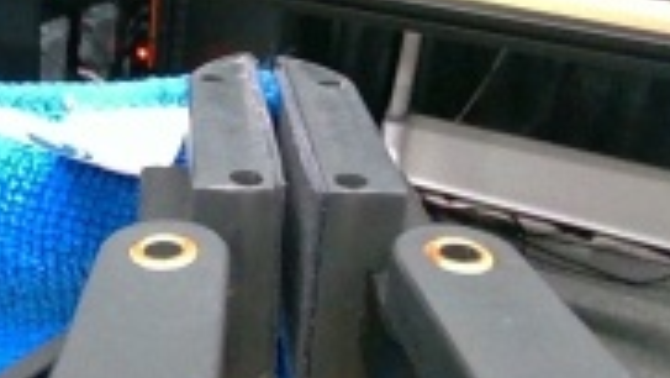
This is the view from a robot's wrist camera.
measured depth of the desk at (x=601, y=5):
106.3 centimetres.
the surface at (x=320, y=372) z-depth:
8.6 centimetres.
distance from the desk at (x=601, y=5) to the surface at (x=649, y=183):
56.9 centimetres.
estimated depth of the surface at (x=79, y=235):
11.6 centimetres.
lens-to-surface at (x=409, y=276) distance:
7.2 centimetres.
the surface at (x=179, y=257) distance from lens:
7.1 centimetres.
